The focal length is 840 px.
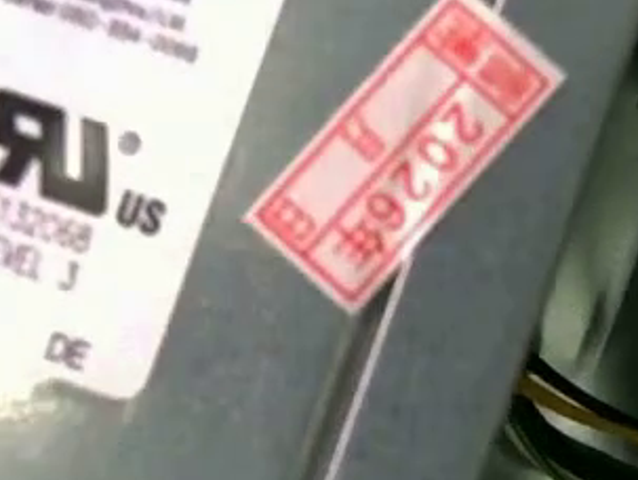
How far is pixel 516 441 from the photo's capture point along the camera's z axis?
0.17m

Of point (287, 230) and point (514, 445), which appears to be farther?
point (514, 445)

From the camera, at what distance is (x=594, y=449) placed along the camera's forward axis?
0.591 ft

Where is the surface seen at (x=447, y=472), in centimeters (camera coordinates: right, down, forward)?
(0.6, 1.1, 3.8)

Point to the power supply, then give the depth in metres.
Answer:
(137, 449), 0.039 metres

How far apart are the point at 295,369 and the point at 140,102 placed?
0.048 feet

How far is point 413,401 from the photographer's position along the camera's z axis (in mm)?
38

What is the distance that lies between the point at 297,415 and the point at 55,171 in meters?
0.02

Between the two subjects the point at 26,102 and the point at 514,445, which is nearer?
the point at 26,102

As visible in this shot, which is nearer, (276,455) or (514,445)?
(276,455)

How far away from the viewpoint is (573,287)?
0.612 feet

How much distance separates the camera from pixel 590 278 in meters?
0.19

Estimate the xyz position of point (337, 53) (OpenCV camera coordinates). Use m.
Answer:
(0.001, -0.009, 0.039)

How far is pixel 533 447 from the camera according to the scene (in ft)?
0.55

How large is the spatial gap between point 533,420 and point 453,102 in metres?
0.14

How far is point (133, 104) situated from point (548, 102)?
0.02 meters

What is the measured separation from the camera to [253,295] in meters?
0.04

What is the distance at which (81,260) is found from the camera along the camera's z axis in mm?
40
